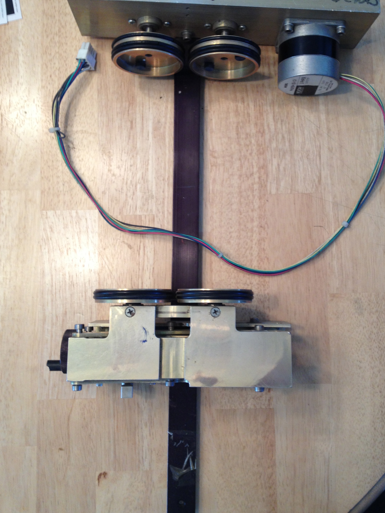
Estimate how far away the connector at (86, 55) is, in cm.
58.2
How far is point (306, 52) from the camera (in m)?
0.54
